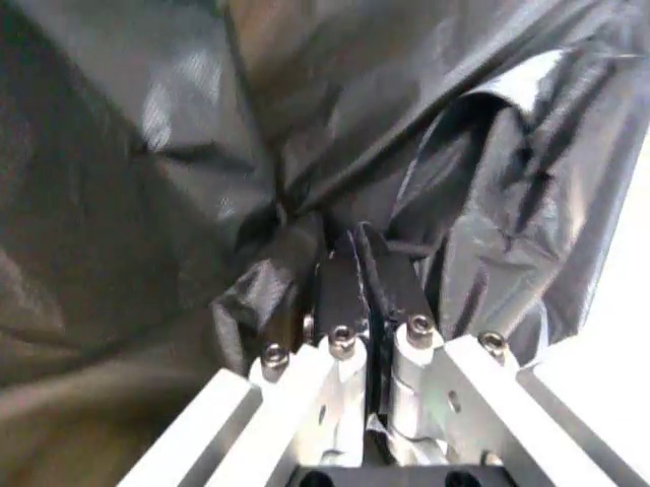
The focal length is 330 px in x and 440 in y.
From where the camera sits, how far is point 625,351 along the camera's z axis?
0.773 ft

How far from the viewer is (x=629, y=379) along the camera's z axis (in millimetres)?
237
